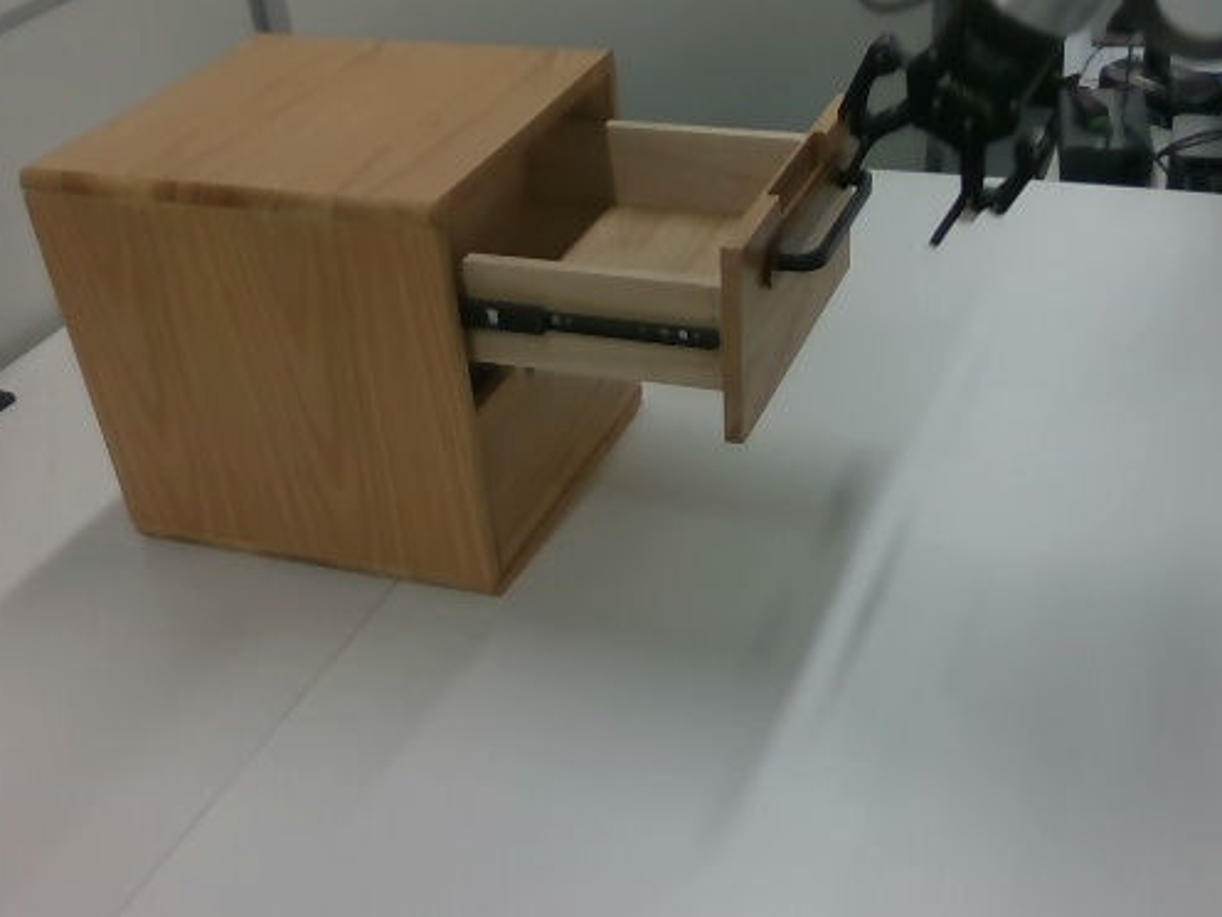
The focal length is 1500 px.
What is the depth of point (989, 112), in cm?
101.0
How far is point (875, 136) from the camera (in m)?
1.048
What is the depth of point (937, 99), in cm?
101.0
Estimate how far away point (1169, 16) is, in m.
0.824
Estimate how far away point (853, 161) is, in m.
1.071
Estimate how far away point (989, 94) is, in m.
0.979
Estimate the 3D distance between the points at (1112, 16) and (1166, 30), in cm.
13.8
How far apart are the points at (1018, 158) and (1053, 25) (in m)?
0.101
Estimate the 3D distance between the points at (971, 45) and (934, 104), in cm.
5.5
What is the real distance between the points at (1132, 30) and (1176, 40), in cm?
15.8
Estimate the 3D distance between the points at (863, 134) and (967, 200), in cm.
8.6
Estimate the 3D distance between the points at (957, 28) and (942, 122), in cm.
7.0
